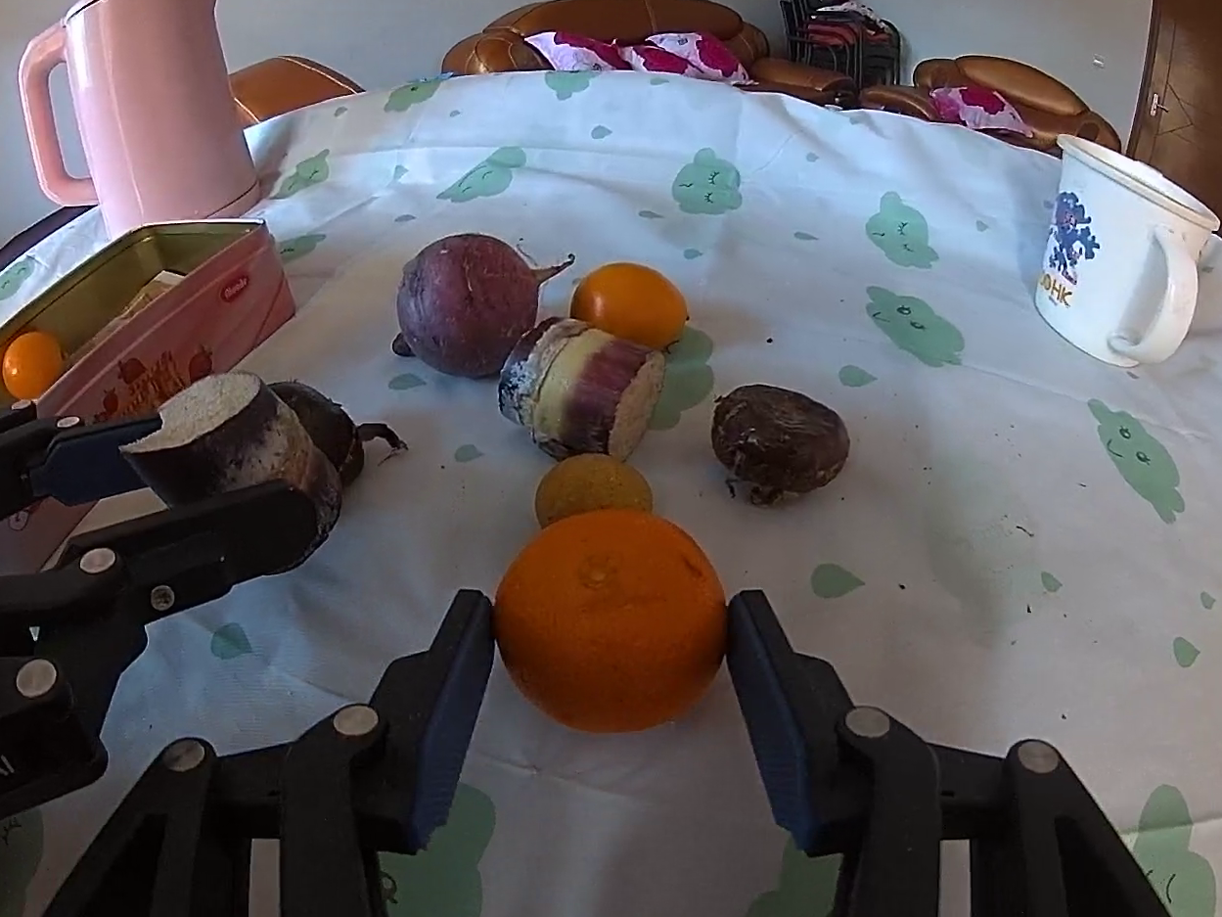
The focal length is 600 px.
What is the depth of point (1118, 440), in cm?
18.2
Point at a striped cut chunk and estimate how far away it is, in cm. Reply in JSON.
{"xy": [585, 389], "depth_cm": 16.0}
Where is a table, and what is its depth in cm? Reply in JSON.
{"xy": [991, 521], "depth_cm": 15.6}
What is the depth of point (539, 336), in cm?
16.8
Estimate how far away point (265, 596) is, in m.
0.142
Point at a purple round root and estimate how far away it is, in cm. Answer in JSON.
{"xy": [468, 305], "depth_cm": 18.2}
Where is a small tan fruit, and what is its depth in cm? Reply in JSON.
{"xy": [592, 488], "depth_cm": 14.4}
